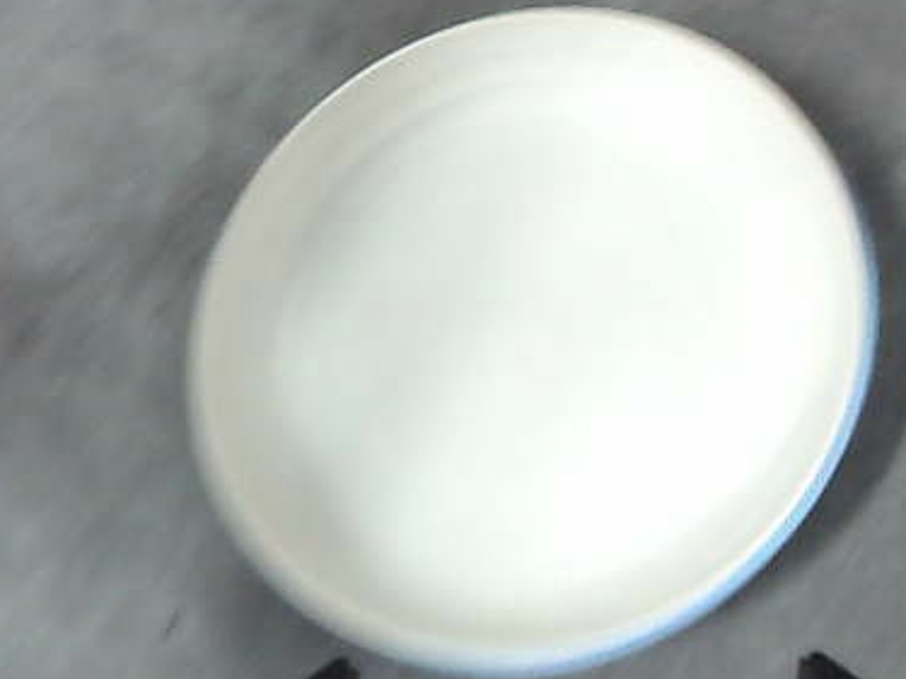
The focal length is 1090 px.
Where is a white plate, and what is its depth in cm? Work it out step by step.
Location: (535, 327)
Opposite edges: (284, 590), (782, 93)
Apparent size = √((782 − 284)² + (590 − 93)²) = 704 px
Real size ≈ 20.1 cm
Distance = focal length × real size ÷ apparent size = 1090 × 20.1 ÷ 704 = 31.1 cm
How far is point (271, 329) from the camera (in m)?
0.362
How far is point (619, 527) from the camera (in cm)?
31.0
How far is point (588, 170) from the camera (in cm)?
35.4
